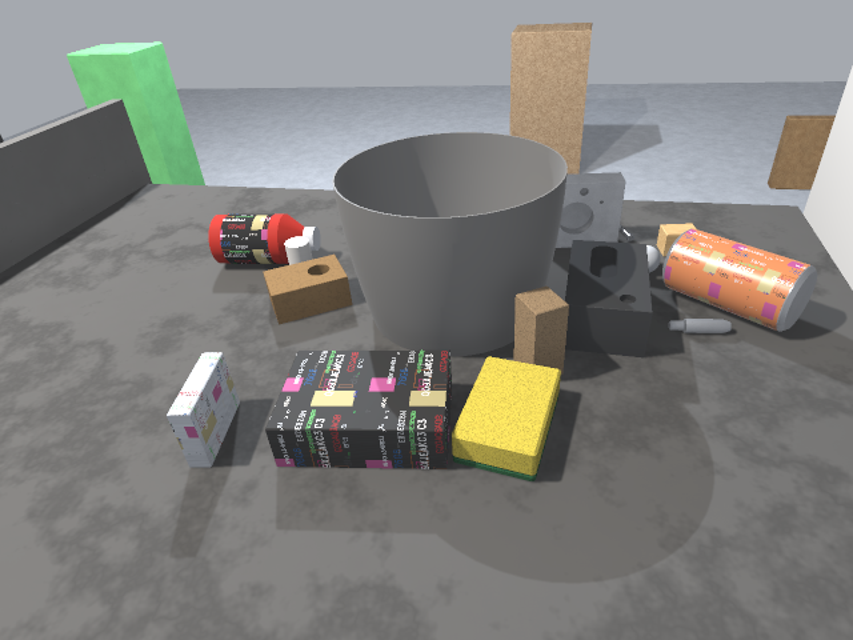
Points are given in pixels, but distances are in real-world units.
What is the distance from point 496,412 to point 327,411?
about 13.0 centimeters
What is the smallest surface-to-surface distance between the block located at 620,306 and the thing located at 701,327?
about 2.3 centimeters
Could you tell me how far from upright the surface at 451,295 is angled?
about 7°
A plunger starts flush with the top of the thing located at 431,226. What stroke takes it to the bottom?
about 15.1 centimeters
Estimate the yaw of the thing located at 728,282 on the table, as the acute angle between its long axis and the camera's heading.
about 38°
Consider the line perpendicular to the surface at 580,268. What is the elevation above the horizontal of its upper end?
about 90°
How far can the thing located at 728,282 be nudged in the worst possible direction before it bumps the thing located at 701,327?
about 1.4 centimeters
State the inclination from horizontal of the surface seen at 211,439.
about 90°
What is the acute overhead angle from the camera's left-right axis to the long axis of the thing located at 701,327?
about 7°
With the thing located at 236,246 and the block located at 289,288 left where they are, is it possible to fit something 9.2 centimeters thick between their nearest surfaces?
no
